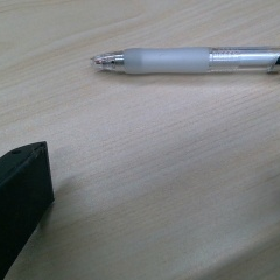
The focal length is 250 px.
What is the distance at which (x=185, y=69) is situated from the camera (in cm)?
11.9

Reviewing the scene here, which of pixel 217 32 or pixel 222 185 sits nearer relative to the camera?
pixel 222 185

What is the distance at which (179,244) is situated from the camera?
91mm

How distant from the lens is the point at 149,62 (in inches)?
4.66

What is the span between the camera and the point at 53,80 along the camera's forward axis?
127 millimetres

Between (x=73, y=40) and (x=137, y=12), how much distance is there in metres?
0.040

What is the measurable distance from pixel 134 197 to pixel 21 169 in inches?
1.73

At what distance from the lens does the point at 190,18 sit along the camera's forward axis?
0.143 metres

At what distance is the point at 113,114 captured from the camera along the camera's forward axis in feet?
0.383

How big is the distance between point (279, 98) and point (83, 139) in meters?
0.092

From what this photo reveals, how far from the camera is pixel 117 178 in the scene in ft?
0.339

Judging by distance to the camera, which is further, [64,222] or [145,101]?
[145,101]

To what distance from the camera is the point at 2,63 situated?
0.442 feet

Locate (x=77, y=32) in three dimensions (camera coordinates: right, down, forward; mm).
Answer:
(-35, -60, 142)

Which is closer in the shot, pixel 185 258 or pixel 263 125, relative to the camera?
pixel 185 258

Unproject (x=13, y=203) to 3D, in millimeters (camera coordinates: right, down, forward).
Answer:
(-34, 17, 69)

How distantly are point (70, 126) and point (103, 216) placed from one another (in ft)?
0.142
